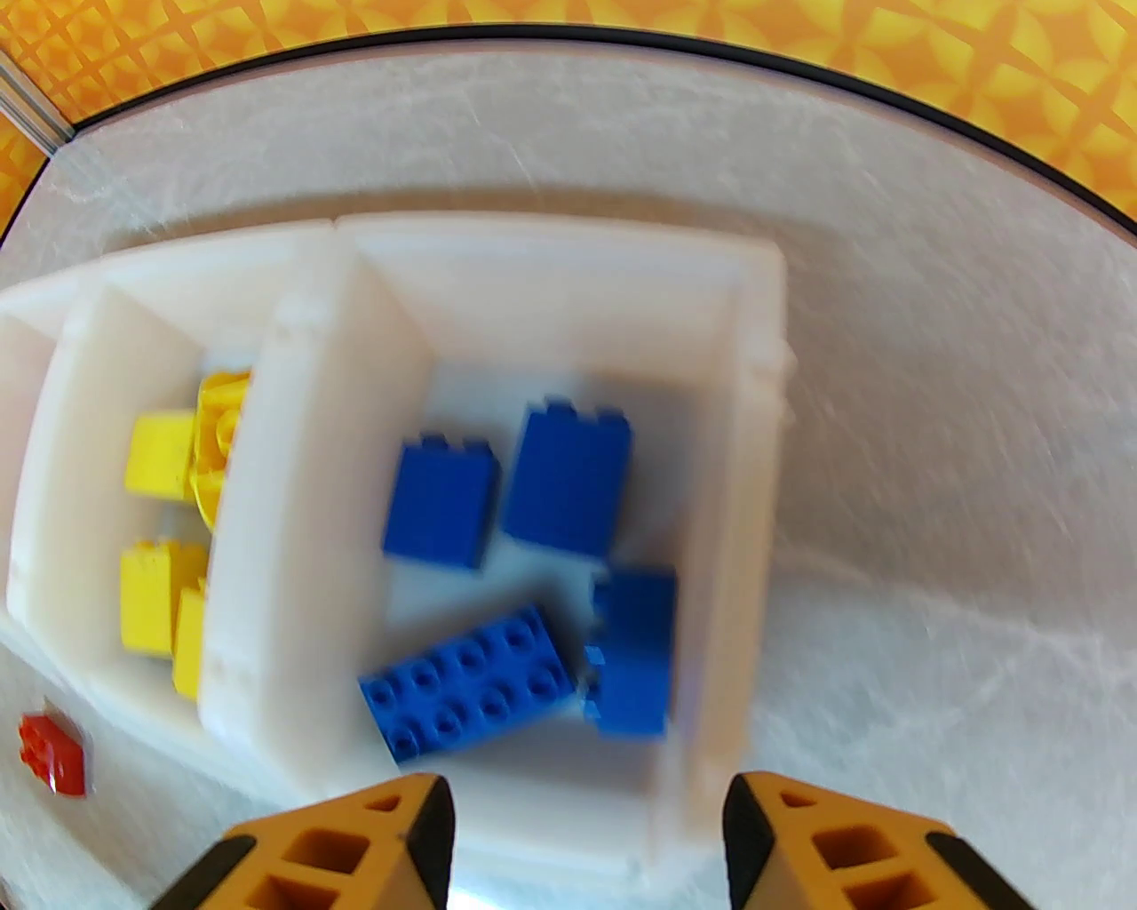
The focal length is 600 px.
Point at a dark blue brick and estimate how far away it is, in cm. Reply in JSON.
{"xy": [440, 513], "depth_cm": 18.7}
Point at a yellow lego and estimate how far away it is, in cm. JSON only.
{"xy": [155, 570], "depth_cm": 17.7}
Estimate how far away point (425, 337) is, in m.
0.192
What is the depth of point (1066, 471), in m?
0.188
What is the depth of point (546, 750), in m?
0.185
